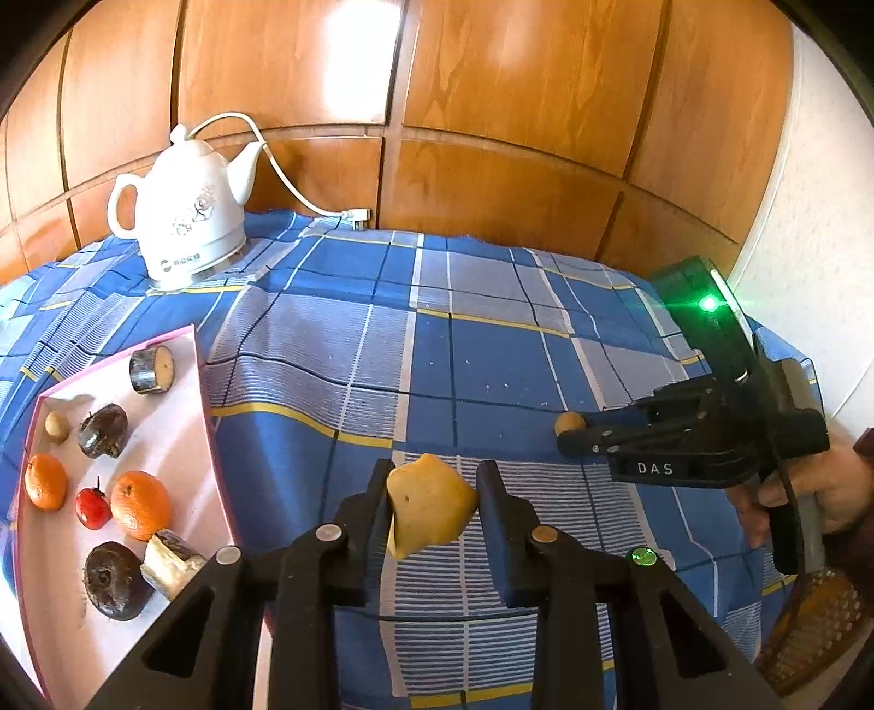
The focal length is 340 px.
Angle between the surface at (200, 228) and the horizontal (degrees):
87
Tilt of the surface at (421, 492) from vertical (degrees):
66
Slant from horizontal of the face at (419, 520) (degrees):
46
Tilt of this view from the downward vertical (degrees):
49
